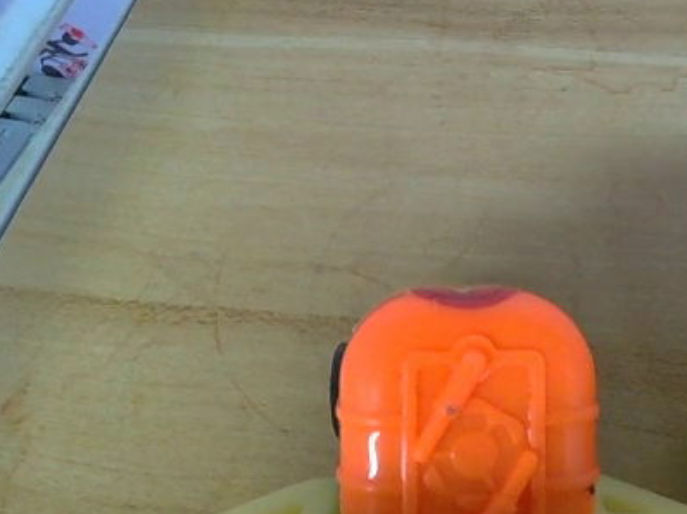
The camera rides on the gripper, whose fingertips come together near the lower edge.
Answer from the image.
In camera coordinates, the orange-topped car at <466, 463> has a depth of 6.2 cm.
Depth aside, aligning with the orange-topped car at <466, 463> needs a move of 0.1 cm to the right and 2.8 cm up.
